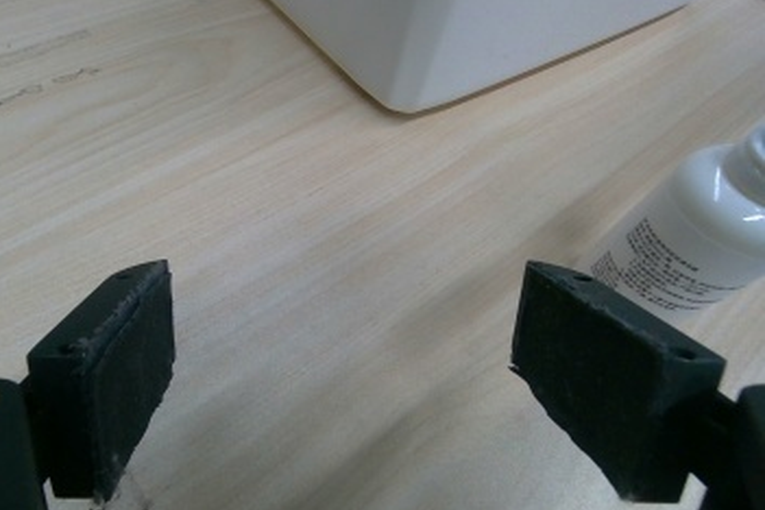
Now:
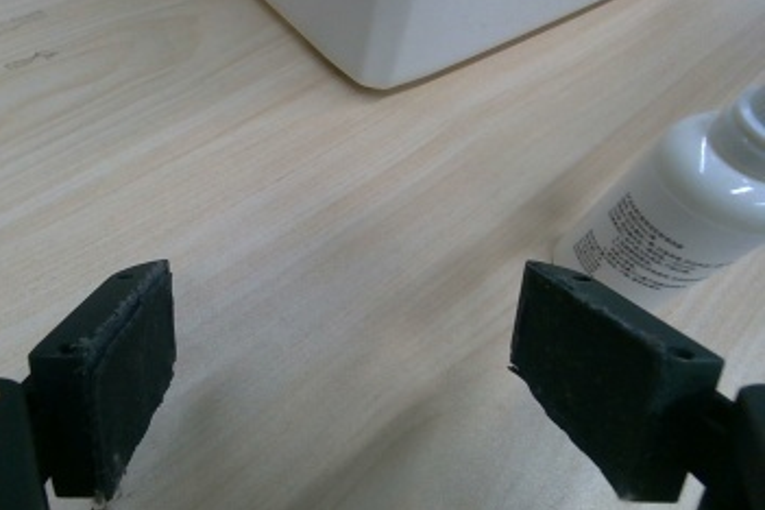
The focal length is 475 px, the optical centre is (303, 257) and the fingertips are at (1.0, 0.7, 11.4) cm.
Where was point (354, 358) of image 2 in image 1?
[381, 365]
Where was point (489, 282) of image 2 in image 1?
[509, 298]
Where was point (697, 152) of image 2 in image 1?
[712, 181]
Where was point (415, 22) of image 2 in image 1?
[443, 51]
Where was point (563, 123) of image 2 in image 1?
[581, 149]
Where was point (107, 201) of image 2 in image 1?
[148, 210]
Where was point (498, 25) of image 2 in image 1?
[519, 55]
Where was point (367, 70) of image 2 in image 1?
[395, 94]
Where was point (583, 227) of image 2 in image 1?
[600, 249]
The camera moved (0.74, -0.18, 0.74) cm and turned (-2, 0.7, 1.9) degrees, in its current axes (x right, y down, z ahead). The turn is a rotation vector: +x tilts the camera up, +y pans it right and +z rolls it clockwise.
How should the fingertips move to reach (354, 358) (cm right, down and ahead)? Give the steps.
Same point in image 1: (381, 365)
Lens distortion: small
With the camera's turn undone = (381, 365) rotated by (2, -0.7, -1.9) degrees = (378, 345)
Parallax in x = 378 − 354 = 24 px
Pixels from centre = 378 − 303 = 75 px
Depth = (focal length × move right − pixels from centre × move ahead) ÷ parallax = (475 × 0.74 − 75 × 0.74) ÷ 24 = (351.5 − 55.5) ÷ 24 = 296 ÷ 24 = 12.3 cm
Right of the camera = (x − centre x) × depth ÷ focal length = (354 − 303) × 12.3 ÷ 475 = 1.3 cm
Down from the camera = (y − centre y) × depth ÷ focal length = (358 − 257) × 12.3 ÷ 475 = 2.6 cm
Offset = (right, down, depth) − fingertips = (1.3, 2.6, 12.3) − (1.0, 0.7, 11.4) = (0.3, 1.9, 0.9) cm
Is that point where the fingertips would close? no
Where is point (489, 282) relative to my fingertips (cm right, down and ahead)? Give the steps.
Same point in image 1: (509, 298)
Lens distortion: small
With the camera's turn undone = (509, 298) rotated by (2, -0.7, -1.9) degrees = (503, 274)
Parallax in x = 503 − 489 = 14 px
Pixels from centre = 503 − 303 = 200 px
Depth = (focal length × move right − pixels from centre × move ahead) ÷ parallax = (475 × 0.74 − 200 × 0.74) ÷ 14 = (351.5 − 148) ÷ 14 = 203.5 ÷ 14 = 14.5 cm
Right of the camera = (x − centre x) × depth ÷ focal length = (489 − 303) × 14.5 ÷ 475 = 5.7 cm
Down from the camera = (y − centre y) × depth ÷ focal length = (282 − 257) × 14.5 ÷ 475 = 0.8 cm
Offset = (right, down, depth) − fingertips = (5.7, 0.8, 14.5) − (1.0, 0.7, 11.4) = (4.7, 0.1, 3.1) cm
Is that point where the fingertips would close? no
